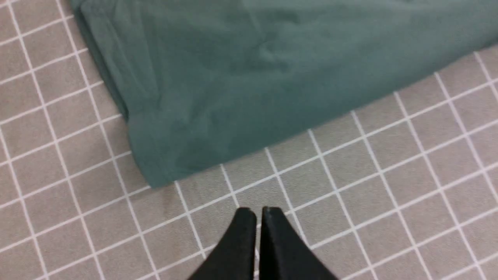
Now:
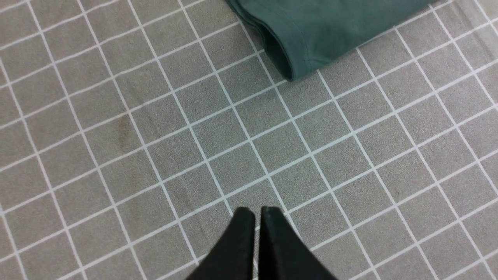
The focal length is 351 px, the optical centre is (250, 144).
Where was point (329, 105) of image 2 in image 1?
[375, 176]
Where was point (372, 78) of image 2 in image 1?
[421, 150]
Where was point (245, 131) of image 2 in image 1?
[289, 200]
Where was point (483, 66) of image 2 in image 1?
out of view
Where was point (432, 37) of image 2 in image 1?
[485, 109]
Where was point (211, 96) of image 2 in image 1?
[256, 162]
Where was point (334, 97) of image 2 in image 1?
[380, 168]
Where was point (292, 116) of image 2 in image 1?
[338, 187]
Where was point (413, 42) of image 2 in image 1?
[465, 113]
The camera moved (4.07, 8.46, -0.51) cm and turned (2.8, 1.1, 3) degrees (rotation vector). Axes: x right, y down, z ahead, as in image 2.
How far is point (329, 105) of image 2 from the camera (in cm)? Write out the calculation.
Match in image 1: (375, 176)
Lens distortion: small
Without the rotation = (375, 176) rotated by (-2.8, -1.1, -3) degrees = (370, 187)
Parallax in y = 187 - 105 = 82 px
Pixels from centre = 187 - 144 = 43 px
Depth = (focal length * move down - pixels from centre * move ahead) / parallax = (351 * 8.46 - 43 * (-0.51)) / 82 = (2969.46 - (-21.93)) / 82 = 2991.39 / 82 = 36.5 cm
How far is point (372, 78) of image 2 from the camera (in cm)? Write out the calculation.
Match in image 1: (421, 150)
Lens distortion: small
Without the rotation = (421, 150) rotated by (-2.8, -1.1, -3) degrees = (413, 158)
Parallax in y = 158 - 78 = 80 px
Pixels from centre = 158 - 144 = 14 px
Depth = (focal length * move down - pixels from centre * move ahead) / parallax = (351 * 8.46 - 14 * (-0.51)) / 80 = (2969.46 - (-7.14)) / 80 = 2976.6 / 80 = 37.2 cm
